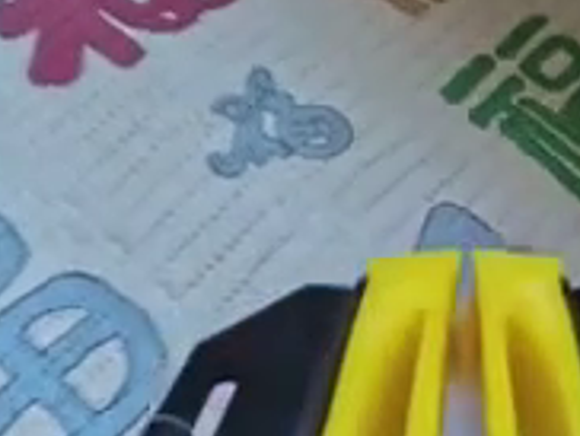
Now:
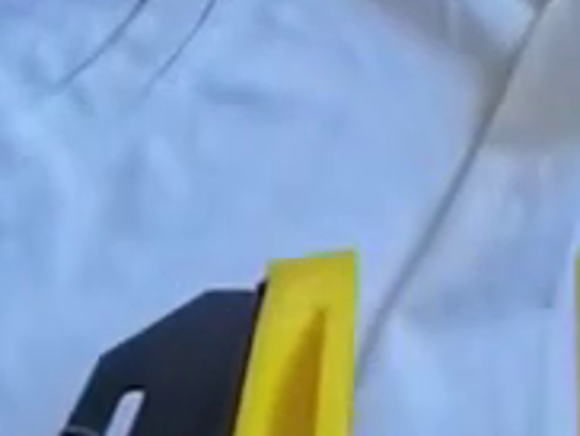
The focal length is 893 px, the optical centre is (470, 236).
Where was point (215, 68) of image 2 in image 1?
out of view
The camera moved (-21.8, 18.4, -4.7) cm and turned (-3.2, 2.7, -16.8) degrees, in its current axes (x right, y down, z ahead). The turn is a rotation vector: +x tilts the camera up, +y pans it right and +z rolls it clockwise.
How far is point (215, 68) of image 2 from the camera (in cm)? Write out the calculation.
In image 1: out of view, so can't triangulate
Estimated depth ≈ 24.1 cm
